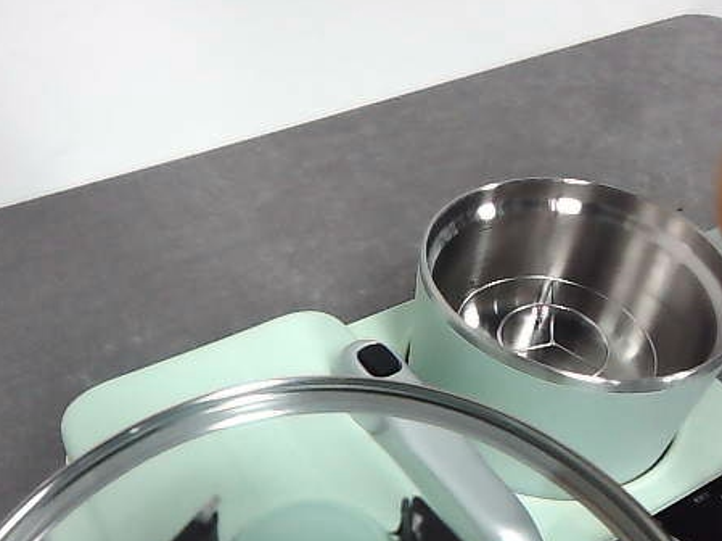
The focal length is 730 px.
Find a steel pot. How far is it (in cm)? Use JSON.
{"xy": [579, 308], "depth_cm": 43.0}
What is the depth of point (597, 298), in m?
0.43
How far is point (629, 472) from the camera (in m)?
0.37
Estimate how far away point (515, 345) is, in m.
0.41
